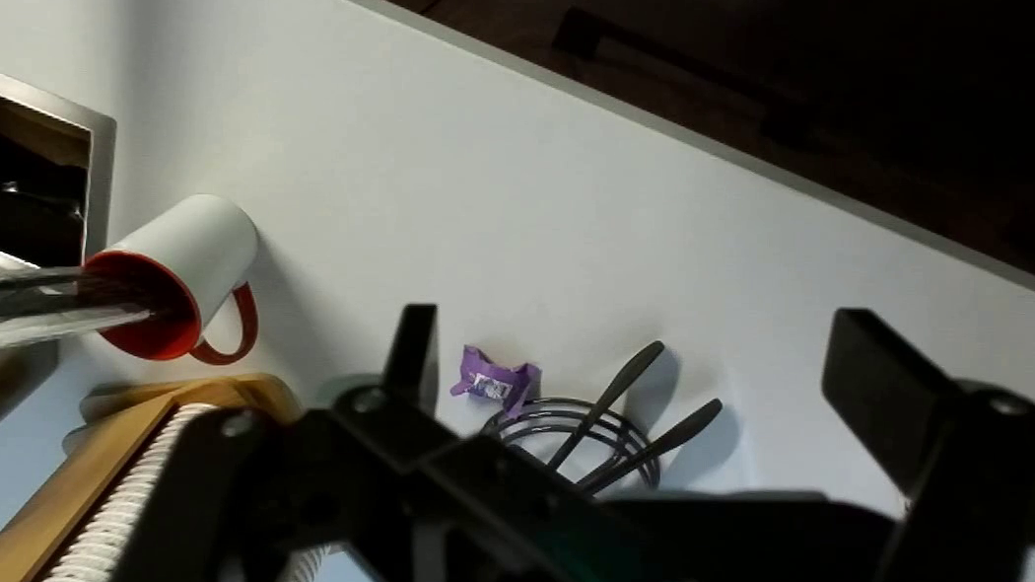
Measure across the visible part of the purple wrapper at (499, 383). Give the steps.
Real span ≈ 6.0 cm
Endpoints: (460, 370), (528, 393)
Apparent span = √((528 - 460)² + (393 - 370)²) = 72 px
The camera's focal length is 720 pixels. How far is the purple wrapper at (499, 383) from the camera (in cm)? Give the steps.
Distance from the camera = focal length × real span / apparent span = 720 × 6.0 / 72 = 60.0 cm
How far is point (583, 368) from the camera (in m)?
0.595
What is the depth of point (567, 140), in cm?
50.2
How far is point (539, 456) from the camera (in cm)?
65.0
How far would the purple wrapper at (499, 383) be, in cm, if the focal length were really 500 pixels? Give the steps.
Distance from the camera = focal length × real span / apparent span = 500 × 6.0 / 72 = 41.7 cm
